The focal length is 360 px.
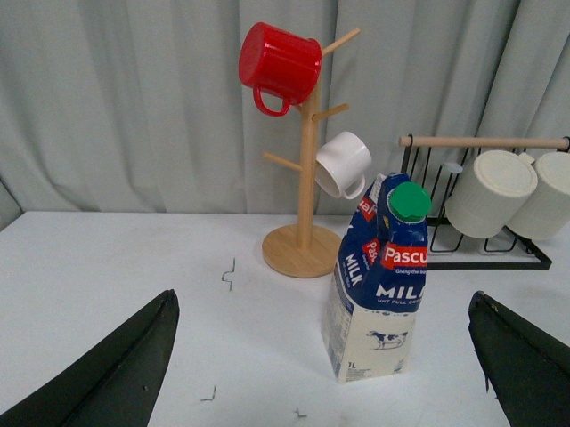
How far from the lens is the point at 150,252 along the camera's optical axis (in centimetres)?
55.2

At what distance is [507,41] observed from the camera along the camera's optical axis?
0.481 m

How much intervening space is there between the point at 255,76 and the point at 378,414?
36.2 centimetres

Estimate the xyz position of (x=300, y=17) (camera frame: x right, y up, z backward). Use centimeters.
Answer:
(1.9, 25.7, -44.9)

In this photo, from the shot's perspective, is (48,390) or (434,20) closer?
(48,390)

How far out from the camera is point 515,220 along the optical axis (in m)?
0.483

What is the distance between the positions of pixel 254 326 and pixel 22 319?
0.943ft

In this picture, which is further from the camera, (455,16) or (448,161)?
(448,161)

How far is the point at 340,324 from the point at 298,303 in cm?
12.7

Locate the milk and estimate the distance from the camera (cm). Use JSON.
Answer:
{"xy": [378, 286], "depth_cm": 28.7}

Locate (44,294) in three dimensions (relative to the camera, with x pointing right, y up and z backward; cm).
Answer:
(-32.4, -10.2, -47.3)

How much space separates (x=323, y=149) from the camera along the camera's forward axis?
0.489m

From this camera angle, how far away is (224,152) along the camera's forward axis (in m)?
0.566

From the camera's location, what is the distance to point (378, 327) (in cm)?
31.6

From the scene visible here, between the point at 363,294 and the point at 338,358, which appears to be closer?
the point at 363,294

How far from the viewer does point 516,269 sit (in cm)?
53.2

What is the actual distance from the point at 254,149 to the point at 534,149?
0.406 metres

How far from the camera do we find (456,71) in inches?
19.14
